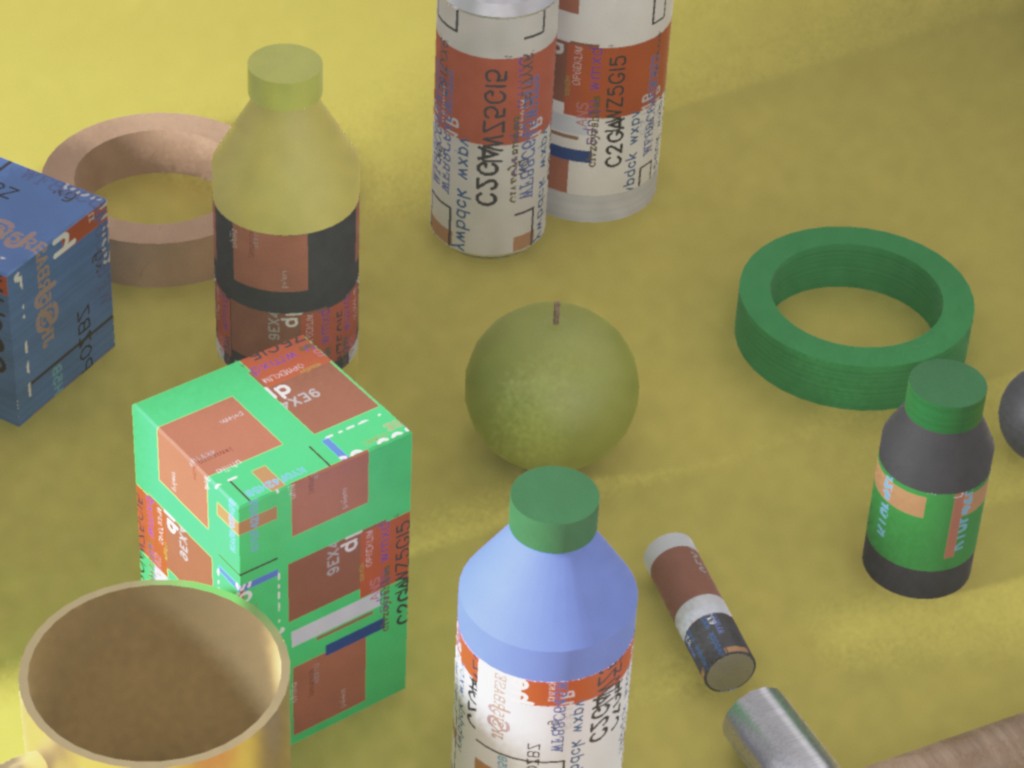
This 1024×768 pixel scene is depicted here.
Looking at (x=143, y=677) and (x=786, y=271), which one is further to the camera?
(x=786, y=271)

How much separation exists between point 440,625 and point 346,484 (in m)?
0.132

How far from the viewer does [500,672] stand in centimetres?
95.5

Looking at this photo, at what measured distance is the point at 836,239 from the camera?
1267 mm

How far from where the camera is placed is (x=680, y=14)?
146.1 centimetres

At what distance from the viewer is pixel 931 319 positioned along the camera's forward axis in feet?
4.118

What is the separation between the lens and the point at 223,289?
1.168 m

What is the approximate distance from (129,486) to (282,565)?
0.613 ft

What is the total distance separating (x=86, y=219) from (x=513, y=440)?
20.1cm

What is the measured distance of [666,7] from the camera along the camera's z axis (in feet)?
4.132

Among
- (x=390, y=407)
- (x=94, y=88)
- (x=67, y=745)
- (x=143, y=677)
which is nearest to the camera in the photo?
(x=67, y=745)

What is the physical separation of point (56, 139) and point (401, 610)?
0.408 metres

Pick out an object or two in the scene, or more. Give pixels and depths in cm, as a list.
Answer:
- battery (699, 612): 107.6 cm

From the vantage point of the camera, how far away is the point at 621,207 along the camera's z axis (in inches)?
51.58

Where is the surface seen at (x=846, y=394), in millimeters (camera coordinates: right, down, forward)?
(143, 4, 1204)

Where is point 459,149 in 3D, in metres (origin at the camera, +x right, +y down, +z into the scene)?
(-0.023, -0.104, 1.248)

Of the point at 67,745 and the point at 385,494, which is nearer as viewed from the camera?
the point at 67,745

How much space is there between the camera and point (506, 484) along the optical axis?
45.71 inches
